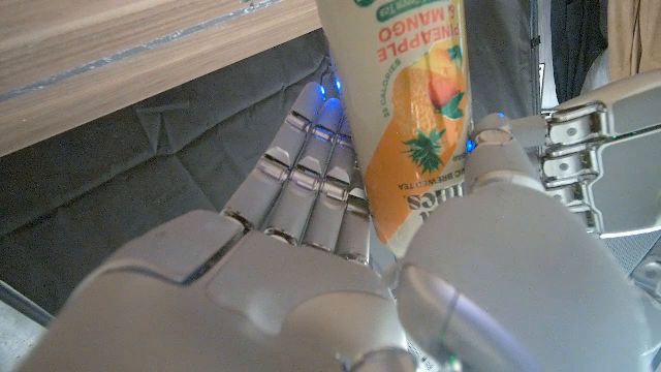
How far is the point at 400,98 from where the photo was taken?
100 millimetres

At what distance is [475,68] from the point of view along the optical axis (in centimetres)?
76.7

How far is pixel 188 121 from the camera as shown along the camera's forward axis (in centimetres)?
48.3

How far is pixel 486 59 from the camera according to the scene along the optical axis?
0.774 m

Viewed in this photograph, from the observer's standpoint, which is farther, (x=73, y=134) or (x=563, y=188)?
(x=73, y=134)

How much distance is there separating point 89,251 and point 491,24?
1.217 meters

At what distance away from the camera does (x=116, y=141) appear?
0.446m

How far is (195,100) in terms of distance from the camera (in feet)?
1.566

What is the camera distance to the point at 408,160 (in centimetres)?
9.8

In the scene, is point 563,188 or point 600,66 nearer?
point 563,188

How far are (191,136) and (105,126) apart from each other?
0.456 ft

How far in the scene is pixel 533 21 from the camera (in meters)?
0.803

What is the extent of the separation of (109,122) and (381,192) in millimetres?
570

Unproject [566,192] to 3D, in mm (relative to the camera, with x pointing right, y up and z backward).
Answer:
(163, 1, -161)

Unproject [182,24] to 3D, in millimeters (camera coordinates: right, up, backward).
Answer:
(-146, 150, -220)

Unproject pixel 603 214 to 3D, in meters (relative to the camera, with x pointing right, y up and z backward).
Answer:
(0.180, -0.013, -0.154)

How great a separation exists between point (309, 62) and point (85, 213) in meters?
0.548

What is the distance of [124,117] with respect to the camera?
0.441 metres

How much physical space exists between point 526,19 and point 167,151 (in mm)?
1157

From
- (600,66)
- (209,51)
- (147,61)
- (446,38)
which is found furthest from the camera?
(600,66)

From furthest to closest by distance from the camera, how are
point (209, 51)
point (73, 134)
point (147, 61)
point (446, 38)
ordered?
point (73, 134), point (209, 51), point (147, 61), point (446, 38)

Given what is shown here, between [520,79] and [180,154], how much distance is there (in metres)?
1.123

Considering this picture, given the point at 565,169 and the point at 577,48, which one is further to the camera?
the point at 577,48
